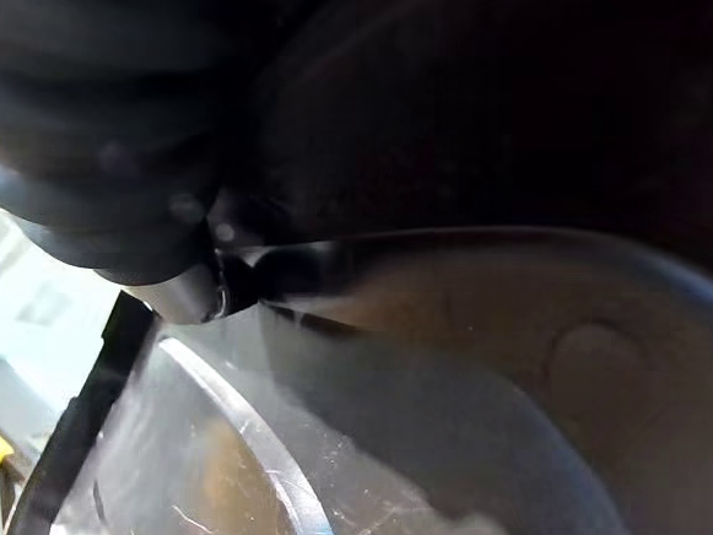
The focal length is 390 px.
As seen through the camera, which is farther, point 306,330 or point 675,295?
point 306,330

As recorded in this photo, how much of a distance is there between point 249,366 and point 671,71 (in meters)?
0.11

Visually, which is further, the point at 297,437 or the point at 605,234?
the point at 297,437

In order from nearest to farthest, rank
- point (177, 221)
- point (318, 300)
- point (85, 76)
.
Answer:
point (85, 76) → point (177, 221) → point (318, 300)

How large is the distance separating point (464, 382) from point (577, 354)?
0.076ft

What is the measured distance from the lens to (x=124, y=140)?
0.06m

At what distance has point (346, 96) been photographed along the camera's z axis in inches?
3.37

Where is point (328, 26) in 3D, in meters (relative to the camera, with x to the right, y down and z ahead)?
(-0.005, -0.043, 0.073)

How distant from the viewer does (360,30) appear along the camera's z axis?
0.248 ft

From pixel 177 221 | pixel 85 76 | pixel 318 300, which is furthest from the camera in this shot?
pixel 318 300

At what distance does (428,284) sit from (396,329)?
0.040ft

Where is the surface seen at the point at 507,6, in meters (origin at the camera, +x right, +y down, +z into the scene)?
(0.027, -0.047, 0.074)

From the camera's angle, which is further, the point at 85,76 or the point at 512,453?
the point at 512,453

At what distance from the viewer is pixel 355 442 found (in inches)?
3.25

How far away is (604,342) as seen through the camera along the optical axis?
0.07 meters

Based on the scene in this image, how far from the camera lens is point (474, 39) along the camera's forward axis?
0.08 metres

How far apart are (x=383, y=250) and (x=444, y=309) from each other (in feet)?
0.06

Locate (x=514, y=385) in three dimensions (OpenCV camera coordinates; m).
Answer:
(0.030, 0.023, 0.075)

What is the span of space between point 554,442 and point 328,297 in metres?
0.05

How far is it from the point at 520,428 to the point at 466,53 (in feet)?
0.24

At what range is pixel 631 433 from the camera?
0.06 m

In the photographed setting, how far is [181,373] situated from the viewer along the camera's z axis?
132mm

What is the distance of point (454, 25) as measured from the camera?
78 mm
